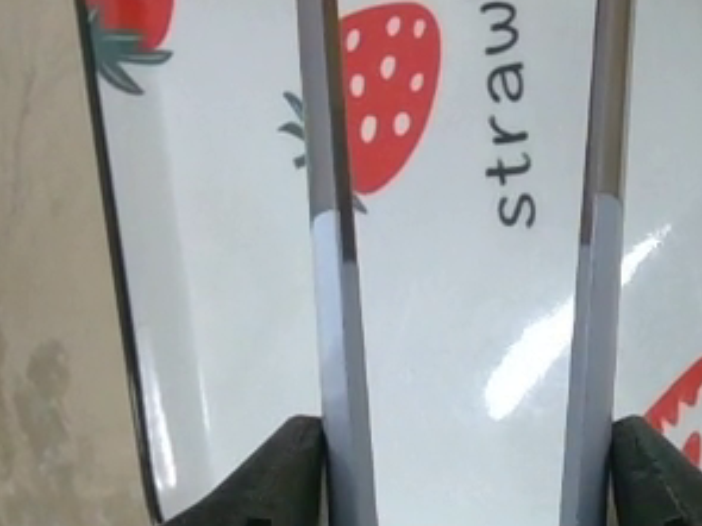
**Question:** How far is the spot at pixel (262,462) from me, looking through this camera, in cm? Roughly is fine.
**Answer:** Depth: 12 cm.

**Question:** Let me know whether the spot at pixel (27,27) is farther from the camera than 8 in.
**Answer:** yep

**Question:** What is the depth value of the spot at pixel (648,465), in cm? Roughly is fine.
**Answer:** Looks like 12 cm.

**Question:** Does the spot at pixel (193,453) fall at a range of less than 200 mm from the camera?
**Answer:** nope

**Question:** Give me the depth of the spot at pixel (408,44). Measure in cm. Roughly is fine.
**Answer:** 26 cm from the camera.

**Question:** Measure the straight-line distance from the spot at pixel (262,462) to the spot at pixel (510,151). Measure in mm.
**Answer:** They're about 141 mm apart.

